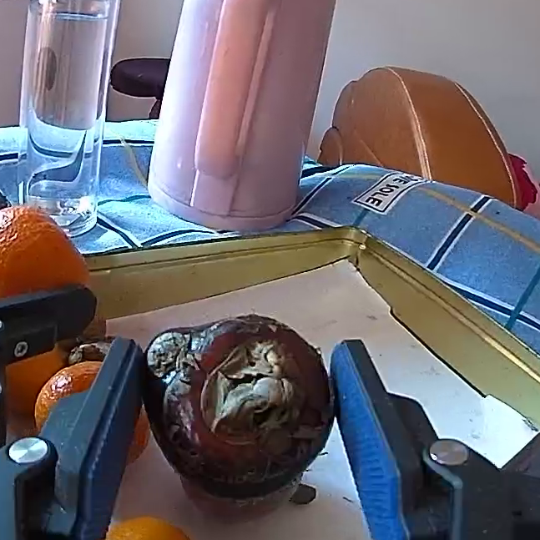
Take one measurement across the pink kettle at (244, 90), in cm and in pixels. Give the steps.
Physical size ≈ 12.5 cm
Edge pixels: (167, 75), (314, 105)
Size in the image = √((314 − 167)² + (105 − 75)²) = 150 px
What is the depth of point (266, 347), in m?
0.108
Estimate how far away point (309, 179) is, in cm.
52.6
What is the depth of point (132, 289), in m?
0.280
